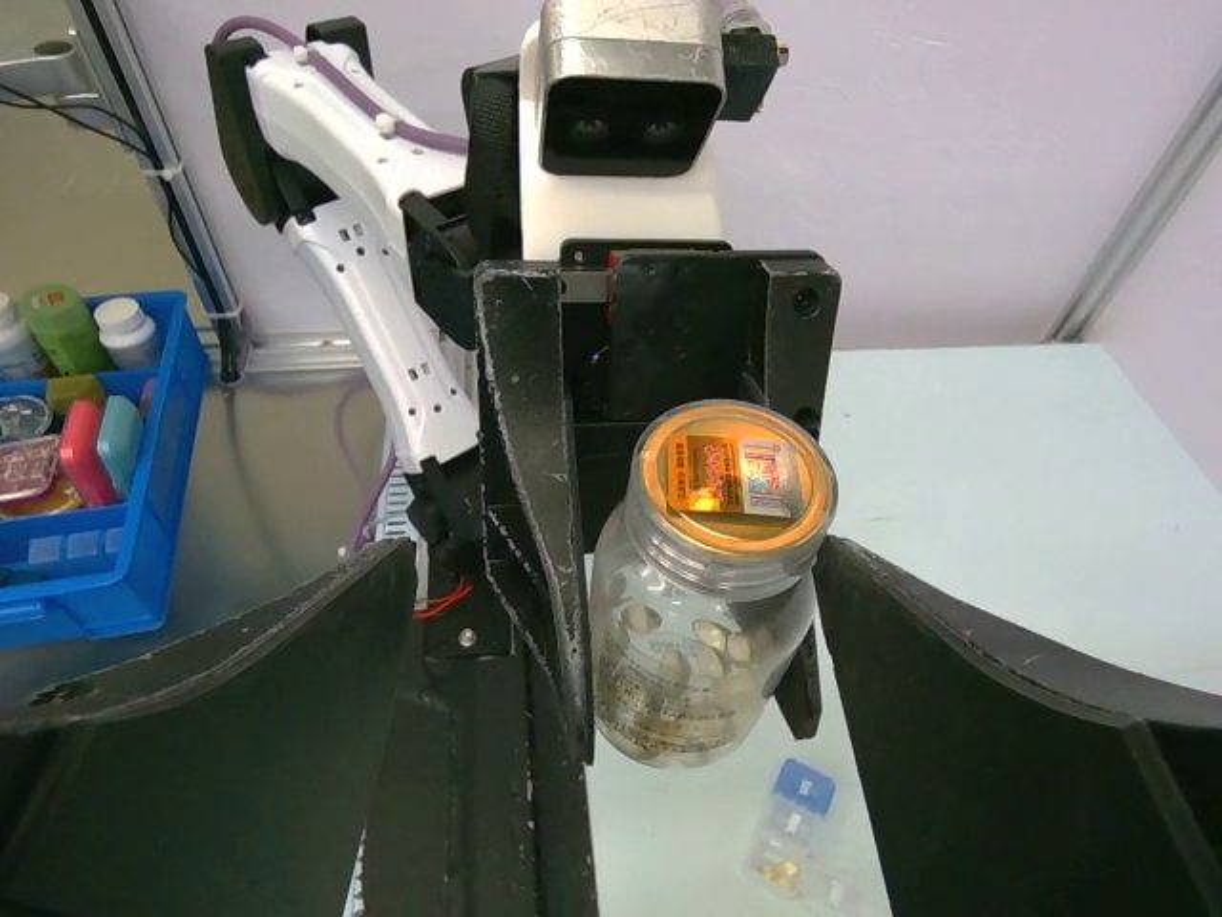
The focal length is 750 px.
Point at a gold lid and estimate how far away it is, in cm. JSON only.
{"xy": [736, 476], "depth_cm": 14.8}
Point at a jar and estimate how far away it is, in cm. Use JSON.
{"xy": [701, 583], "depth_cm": 14.5}
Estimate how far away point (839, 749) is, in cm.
58.3
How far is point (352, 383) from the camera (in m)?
0.810
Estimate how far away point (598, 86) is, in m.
0.175
